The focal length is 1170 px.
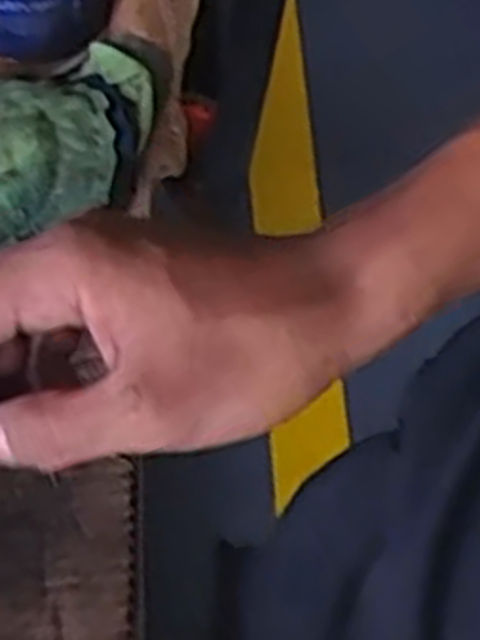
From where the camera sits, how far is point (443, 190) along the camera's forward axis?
38.0cm

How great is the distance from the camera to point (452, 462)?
0.35m

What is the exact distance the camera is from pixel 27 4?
0.66m

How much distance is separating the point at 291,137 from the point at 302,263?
1.46 metres

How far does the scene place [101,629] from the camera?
50.7 cm

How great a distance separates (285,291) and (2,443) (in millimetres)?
104

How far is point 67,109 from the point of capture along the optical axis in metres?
0.62

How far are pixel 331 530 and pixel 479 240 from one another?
11.9cm

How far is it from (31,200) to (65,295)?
25.9cm

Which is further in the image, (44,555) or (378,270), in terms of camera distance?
(44,555)

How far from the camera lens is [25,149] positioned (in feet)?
1.99

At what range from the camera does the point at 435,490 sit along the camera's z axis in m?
0.35

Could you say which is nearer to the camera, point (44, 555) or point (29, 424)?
point (29, 424)

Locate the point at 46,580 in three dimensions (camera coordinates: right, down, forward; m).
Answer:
(-0.086, 0.116, 0.521)

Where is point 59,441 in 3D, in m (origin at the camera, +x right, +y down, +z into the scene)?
(-0.056, 0.038, 0.360)

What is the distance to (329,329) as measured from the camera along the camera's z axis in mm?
367

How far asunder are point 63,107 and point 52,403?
291mm

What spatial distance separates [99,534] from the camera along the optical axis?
53.0cm

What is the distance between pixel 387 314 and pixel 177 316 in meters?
0.07

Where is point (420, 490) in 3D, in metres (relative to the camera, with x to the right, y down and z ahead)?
(0.054, 0.052, 0.360)
